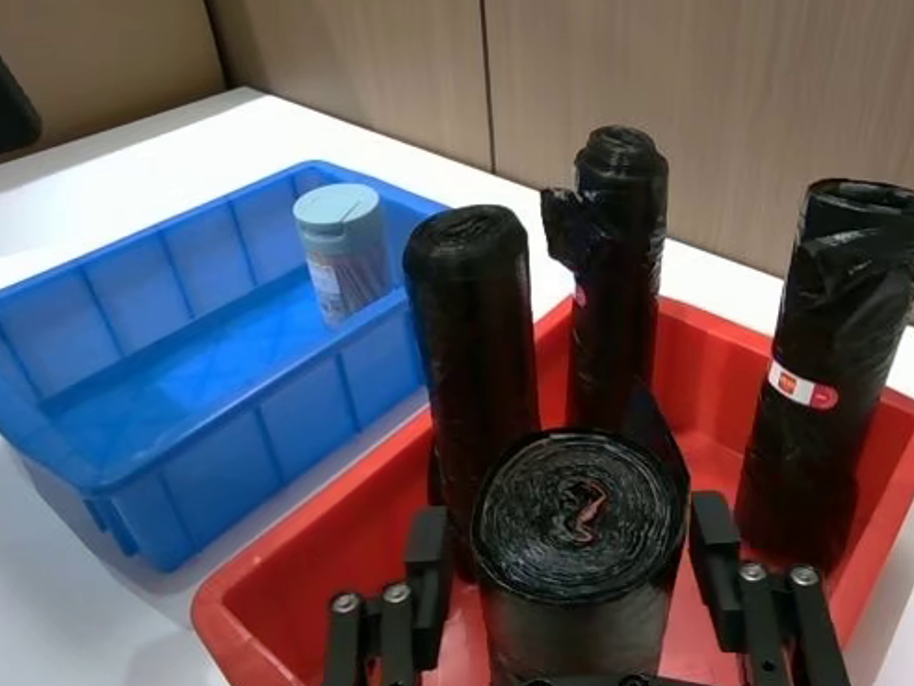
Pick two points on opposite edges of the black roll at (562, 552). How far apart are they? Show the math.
Real size ≈ 4.4 cm
Edge pixels: (475, 561), (680, 541)
Apparent size = √((680 − 475)² + (561 − 541)²) = 206 px
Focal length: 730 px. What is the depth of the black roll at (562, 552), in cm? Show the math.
Depth = focal length × real size / apparent size = 730 × 4.4 / 206 = 15.6 cm
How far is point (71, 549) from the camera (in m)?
0.328
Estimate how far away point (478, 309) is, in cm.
23.5
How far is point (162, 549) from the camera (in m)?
0.309
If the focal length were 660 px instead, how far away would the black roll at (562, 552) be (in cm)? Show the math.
Depth = focal length × real size / apparent size = 660 × 4.4 / 206 = 14.1 cm
